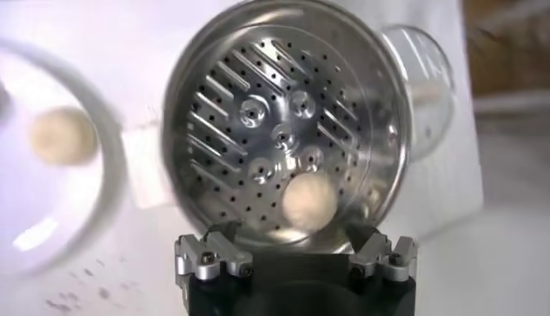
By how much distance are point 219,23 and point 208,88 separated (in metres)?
0.083

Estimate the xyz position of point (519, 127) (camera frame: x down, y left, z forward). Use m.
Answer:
(-0.087, -0.693, 0.793)

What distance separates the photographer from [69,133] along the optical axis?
1.314 ft

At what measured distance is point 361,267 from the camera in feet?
0.479

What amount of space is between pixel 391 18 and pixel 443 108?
0.839 ft

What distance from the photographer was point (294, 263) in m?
0.157

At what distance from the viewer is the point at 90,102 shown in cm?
44.2

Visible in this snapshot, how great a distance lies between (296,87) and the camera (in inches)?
16.07

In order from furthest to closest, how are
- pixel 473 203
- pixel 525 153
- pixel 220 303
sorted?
pixel 525 153 → pixel 473 203 → pixel 220 303

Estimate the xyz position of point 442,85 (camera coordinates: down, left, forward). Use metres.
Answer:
(-0.181, -0.418, 0.700)

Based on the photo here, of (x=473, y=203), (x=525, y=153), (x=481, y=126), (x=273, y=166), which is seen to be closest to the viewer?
(x=273, y=166)

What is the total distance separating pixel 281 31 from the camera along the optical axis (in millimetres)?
397

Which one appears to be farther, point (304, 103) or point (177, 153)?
point (304, 103)

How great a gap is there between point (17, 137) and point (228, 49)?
1.062ft

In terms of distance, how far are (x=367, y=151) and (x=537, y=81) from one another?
1.084m

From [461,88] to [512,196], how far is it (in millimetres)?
307

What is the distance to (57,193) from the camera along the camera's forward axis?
0.422 meters

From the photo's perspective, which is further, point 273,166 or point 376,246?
point 273,166

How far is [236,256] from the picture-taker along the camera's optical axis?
151mm

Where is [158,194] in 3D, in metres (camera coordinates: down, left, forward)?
(0.060, 0.195, 0.476)

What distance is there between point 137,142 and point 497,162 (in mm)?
803

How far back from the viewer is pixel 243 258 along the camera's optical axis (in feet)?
0.489
